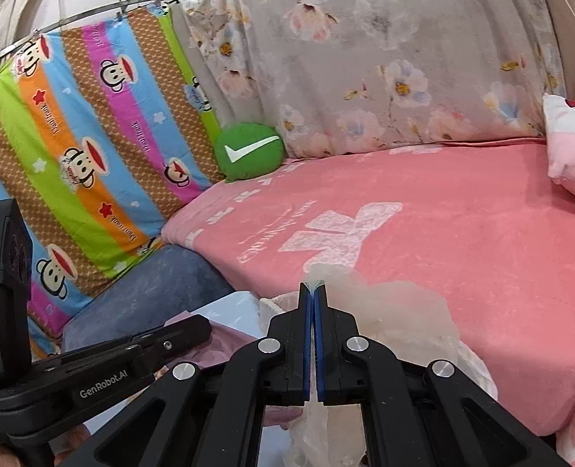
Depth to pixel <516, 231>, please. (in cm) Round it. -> 36 centimetres
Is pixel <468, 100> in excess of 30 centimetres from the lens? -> Yes
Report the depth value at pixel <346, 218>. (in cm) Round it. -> 65 centimetres
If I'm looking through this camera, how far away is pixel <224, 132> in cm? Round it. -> 134 centimetres
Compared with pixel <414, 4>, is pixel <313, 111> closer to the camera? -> No
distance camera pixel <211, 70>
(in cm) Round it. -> 114 centimetres
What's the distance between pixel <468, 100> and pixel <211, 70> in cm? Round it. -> 114 centimetres
